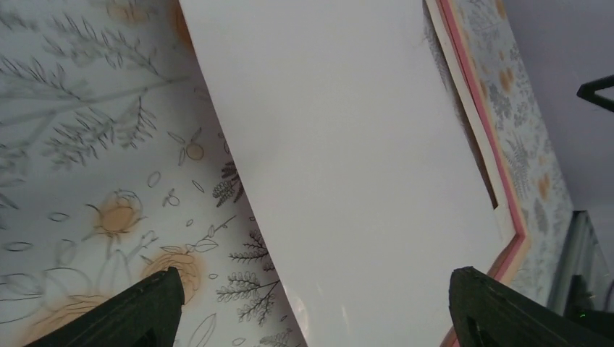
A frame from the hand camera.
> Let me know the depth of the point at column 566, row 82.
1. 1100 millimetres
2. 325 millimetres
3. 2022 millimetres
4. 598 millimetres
4.
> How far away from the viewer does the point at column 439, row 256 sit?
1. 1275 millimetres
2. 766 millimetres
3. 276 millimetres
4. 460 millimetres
3.
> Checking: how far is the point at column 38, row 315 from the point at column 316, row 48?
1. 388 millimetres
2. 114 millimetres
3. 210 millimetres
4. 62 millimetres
3.
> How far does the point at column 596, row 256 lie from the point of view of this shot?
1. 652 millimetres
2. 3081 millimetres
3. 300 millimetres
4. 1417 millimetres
1.
